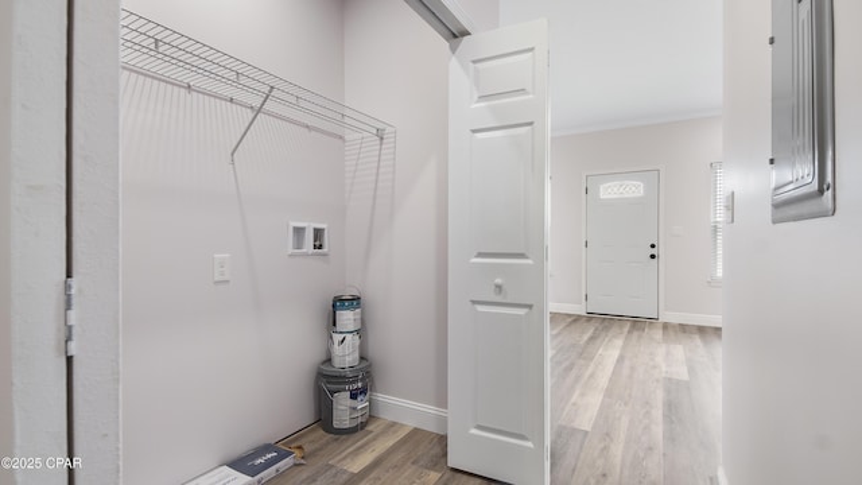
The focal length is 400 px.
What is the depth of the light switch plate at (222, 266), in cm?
183.0
